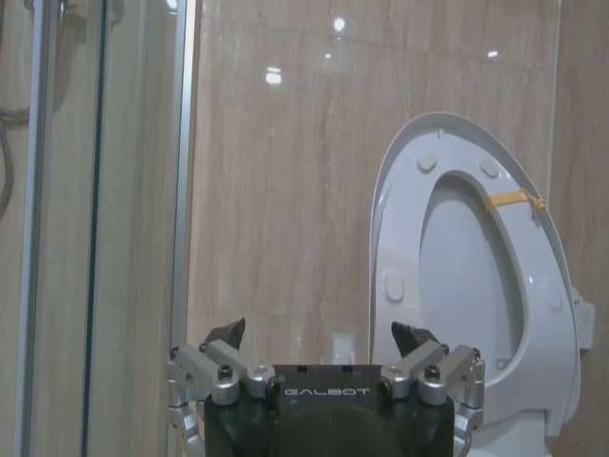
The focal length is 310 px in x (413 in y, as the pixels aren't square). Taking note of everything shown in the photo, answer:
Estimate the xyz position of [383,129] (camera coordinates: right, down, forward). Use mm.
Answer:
(220, -217, 873)

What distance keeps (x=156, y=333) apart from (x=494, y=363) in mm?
706

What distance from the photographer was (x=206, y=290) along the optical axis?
30.57 inches

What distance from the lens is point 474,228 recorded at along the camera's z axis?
62.9 centimetres

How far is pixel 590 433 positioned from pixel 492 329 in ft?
1.68

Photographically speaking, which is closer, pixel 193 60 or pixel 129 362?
pixel 129 362

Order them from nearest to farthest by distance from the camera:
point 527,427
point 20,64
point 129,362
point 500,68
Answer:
1. point 527,427
2. point 129,362
3. point 20,64
4. point 500,68

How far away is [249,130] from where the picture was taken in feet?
2.70

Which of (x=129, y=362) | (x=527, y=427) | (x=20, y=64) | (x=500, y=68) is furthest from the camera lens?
(x=500, y=68)

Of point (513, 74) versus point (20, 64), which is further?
point (513, 74)

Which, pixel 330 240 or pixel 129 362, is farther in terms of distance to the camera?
pixel 330 240

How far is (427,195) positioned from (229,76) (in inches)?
21.89

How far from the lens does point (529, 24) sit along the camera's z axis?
0.94 meters

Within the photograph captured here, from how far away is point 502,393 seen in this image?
0.49 meters

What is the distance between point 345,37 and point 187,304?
0.69 metres

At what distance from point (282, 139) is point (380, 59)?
0.33 m

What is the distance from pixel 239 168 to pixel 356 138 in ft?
1.07

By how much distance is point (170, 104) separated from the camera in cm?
73.0

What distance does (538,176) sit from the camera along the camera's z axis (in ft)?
3.01

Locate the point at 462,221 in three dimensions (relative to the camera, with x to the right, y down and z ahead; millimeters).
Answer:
(323, -17, 630)

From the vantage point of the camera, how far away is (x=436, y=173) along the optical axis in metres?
0.60

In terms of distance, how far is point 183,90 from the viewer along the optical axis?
2.509 feet

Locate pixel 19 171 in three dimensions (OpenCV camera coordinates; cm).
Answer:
(-67.7, -10.8, 73.7)
